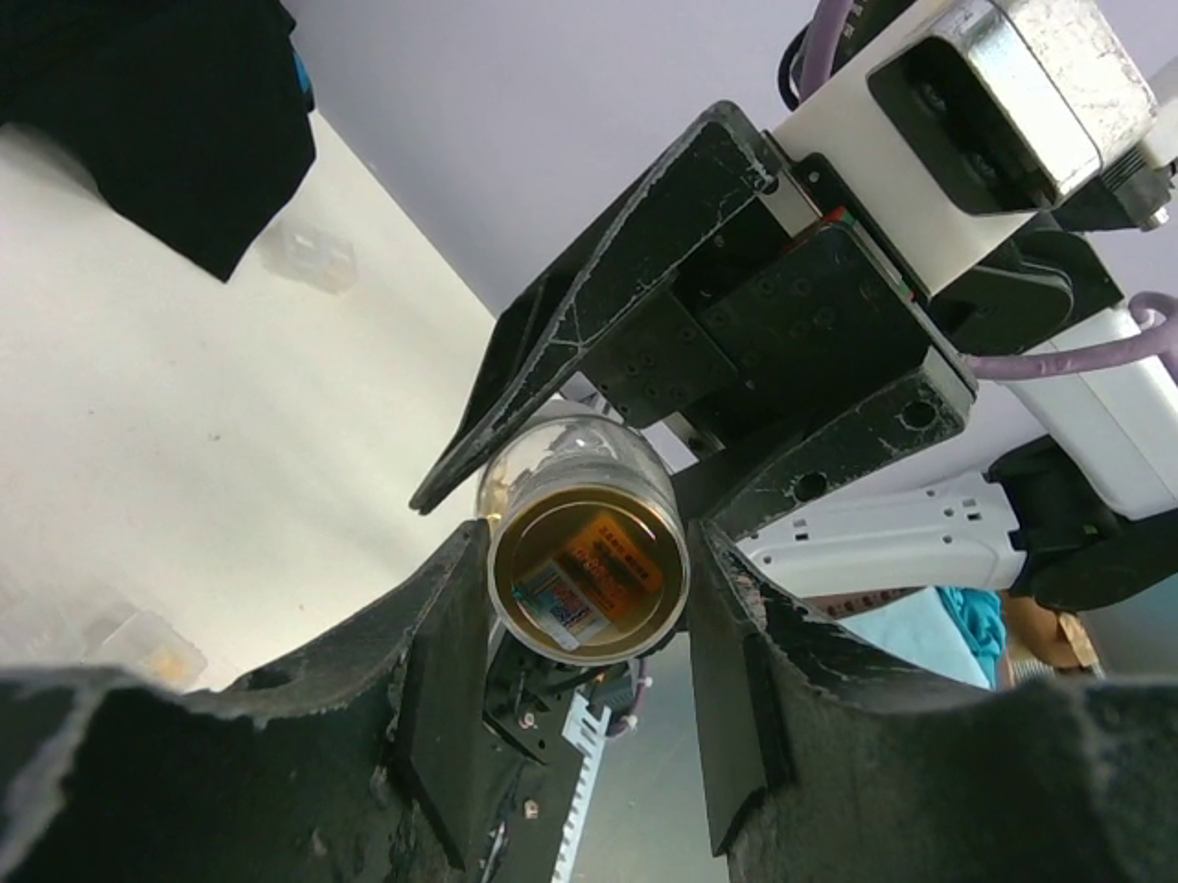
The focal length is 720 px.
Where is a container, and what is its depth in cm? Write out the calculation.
Pixel: (586, 565)
Edge pixels: (492, 546), (678, 519)
Apparent span = √((678 - 492)² + (546 - 519)²) = 188 px
Real span ≈ 3.5 cm
Depth = focal length · real span / apparent span = 720 · 3.5 / 188 = 13.4 cm
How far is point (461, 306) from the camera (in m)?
0.65
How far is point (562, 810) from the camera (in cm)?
47.1
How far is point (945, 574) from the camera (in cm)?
43.5
